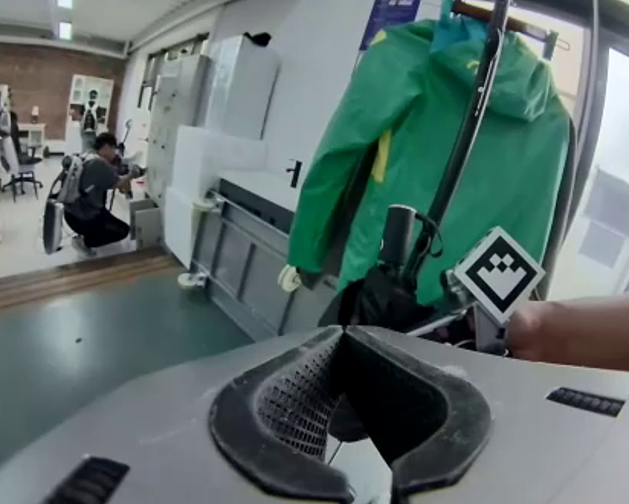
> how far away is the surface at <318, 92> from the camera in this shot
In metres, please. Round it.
About 1.3 m.
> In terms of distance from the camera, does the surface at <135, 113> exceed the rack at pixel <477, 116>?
Yes.
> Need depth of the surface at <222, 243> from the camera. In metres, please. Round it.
About 1.4 m.
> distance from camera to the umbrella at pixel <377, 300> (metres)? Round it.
About 0.2 m.
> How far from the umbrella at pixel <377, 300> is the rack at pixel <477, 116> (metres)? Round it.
About 0.3 m.
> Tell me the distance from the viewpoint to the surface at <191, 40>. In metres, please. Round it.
About 2.6 m.
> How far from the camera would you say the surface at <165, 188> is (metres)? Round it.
About 1.8 m.
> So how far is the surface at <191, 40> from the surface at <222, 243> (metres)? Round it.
About 3.8 m.
